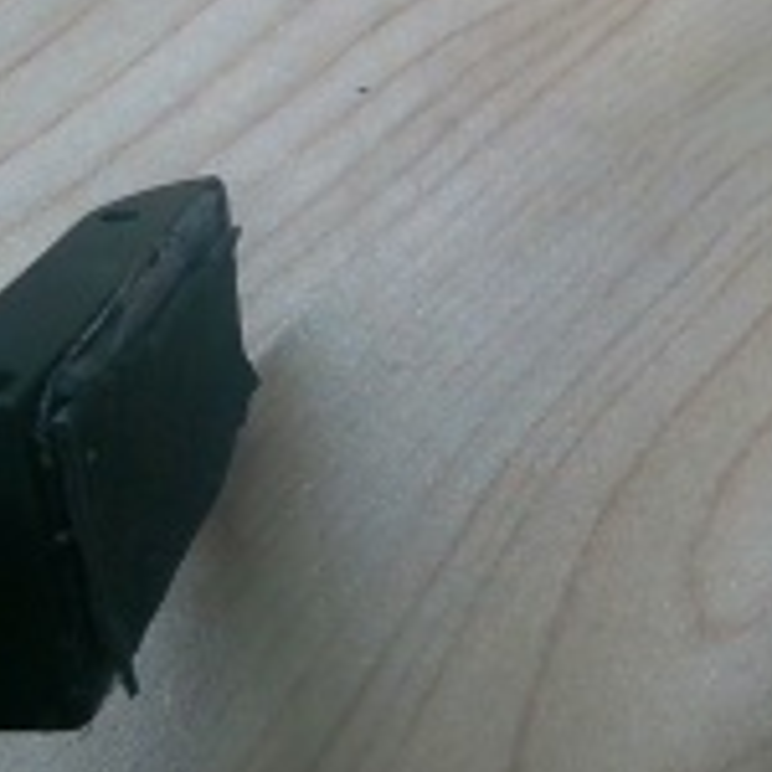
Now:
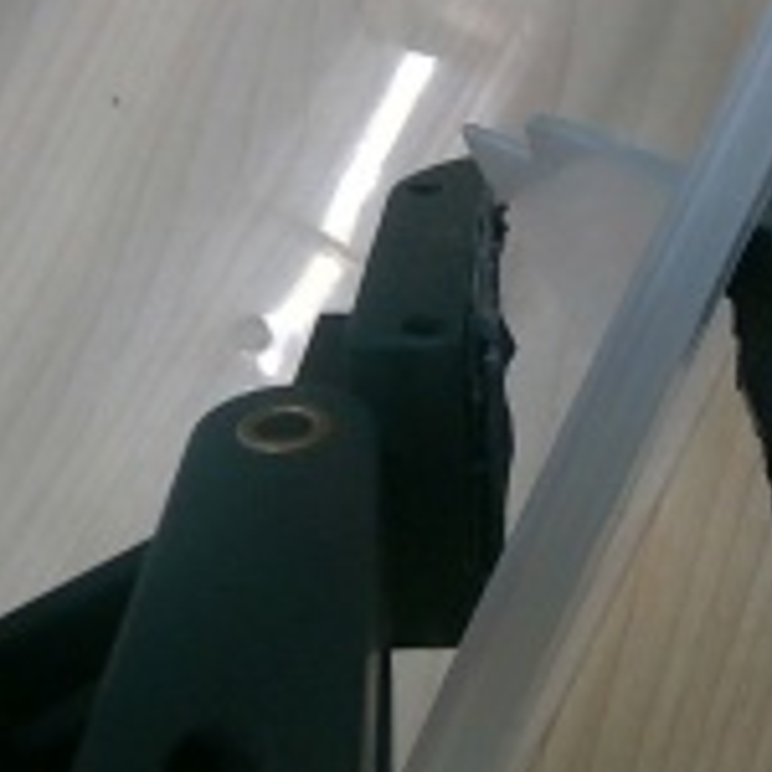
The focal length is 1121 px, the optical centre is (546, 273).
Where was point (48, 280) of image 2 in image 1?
out of view
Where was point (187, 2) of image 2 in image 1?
out of view
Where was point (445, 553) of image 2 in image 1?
on the gripper
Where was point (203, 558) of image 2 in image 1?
on the gripper
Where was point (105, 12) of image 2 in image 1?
out of view
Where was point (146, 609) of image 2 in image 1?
on the gripper
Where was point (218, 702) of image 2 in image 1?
on the gripper
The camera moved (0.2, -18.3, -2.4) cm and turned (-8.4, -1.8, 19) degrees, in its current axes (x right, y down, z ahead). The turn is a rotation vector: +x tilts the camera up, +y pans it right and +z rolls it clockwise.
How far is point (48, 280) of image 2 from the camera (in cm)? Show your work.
Same point in image 1: out of view, so can't triangulate
Depth by eye ≈ 19.0 cm
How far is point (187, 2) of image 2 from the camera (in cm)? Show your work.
Same point in image 1: out of view, so can't triangulate
Depth by eye ≈ 20.1 cm
